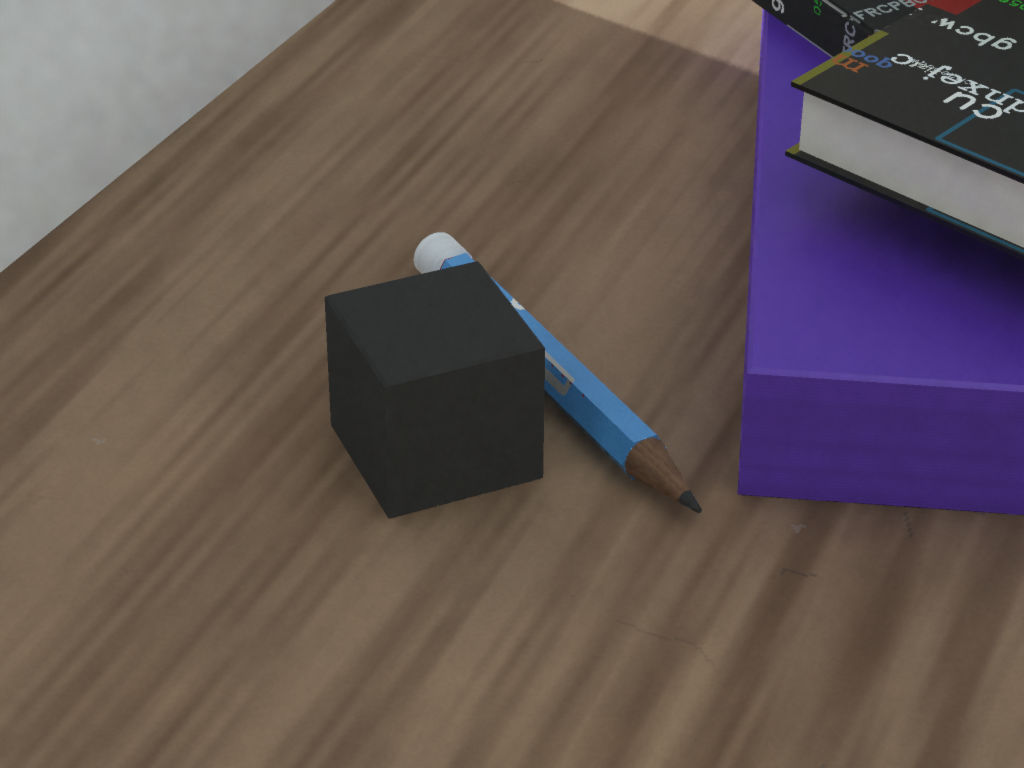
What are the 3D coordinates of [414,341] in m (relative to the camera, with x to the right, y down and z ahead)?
(-0.016, -0.007, 0.390)

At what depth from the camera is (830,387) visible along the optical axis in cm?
38.7

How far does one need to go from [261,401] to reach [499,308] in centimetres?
5.3

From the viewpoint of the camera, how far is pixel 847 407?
0.389 m

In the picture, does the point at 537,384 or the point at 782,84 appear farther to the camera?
the point at 782,84

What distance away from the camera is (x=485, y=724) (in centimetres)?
35.8

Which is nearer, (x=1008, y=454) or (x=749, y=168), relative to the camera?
(x=1008, y=454)

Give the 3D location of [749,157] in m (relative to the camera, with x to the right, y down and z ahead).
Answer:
(0.049, -0.047, 0.495)

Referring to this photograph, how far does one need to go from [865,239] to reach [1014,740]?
10.2 centimetres

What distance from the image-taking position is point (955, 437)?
0.390m

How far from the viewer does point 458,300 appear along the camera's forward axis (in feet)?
1.313

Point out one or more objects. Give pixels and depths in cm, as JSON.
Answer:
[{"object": "block", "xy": [435, 388], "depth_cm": 38.5}]

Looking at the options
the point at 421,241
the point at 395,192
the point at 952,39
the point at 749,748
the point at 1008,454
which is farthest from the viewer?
the point at 395,192

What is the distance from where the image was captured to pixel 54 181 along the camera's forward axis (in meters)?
0.467

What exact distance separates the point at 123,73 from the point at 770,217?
14.0 cm

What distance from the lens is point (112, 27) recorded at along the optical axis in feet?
1.544

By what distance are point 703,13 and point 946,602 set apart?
207 millimetres

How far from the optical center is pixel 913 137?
1.307 feet
